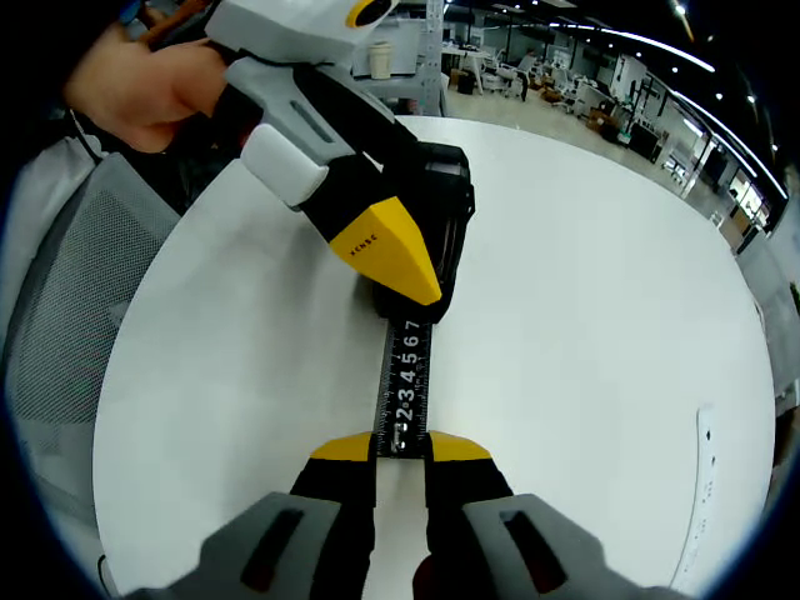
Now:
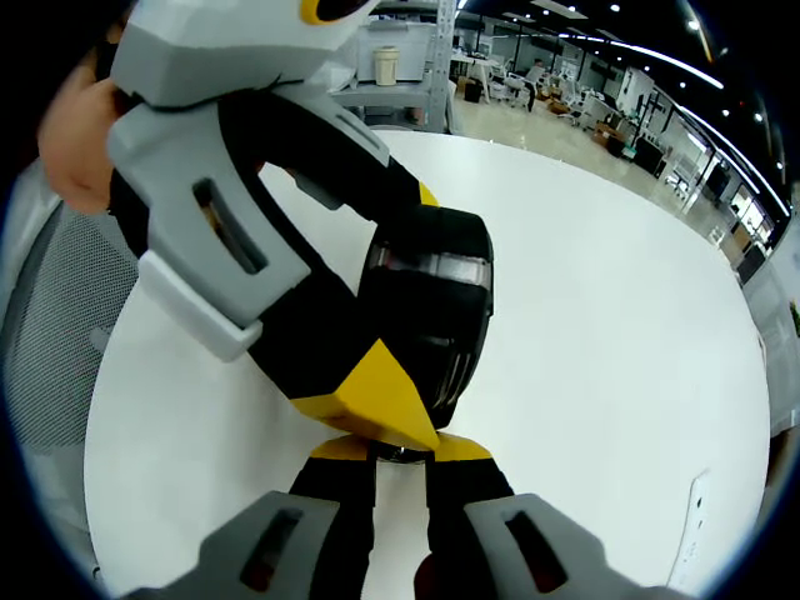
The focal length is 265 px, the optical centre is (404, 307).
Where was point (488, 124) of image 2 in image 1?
[482, 113]
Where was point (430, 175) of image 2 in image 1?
hidden
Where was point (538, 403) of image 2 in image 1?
[534, 309]
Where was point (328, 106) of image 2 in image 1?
[350, 82]
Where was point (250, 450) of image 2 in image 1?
[278, 361]
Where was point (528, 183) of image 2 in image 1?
[514, 152]
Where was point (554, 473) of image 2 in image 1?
[559, 371]
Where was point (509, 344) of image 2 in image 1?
[503, 264]
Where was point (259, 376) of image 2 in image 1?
[289, 298]
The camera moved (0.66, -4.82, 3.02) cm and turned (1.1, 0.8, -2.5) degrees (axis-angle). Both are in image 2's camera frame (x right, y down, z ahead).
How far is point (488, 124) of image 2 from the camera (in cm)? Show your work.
Match in image 1: (482, 113)
Lens distortion: too large to triangulate
Estimated depth ≈ 236.0 cm
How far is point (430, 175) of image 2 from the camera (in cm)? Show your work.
Match in image 1: hidden, so can't triangulate
Estimated depth ≈ 25.3 cm
